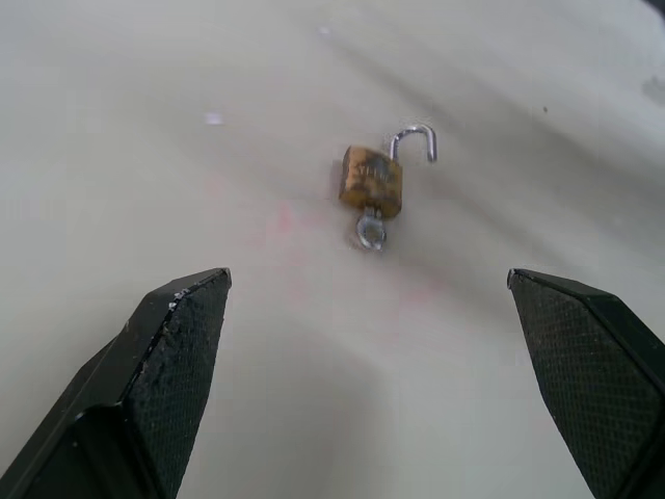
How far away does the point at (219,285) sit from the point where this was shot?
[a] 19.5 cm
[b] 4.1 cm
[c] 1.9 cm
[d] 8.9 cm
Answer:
d
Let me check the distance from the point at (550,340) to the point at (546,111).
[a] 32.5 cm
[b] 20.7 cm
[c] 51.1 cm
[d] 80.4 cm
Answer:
b
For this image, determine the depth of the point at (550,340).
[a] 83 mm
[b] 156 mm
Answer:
a
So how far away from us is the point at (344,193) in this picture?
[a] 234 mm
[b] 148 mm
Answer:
b
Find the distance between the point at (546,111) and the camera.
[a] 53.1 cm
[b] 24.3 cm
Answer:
b
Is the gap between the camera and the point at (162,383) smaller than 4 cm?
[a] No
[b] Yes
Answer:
a
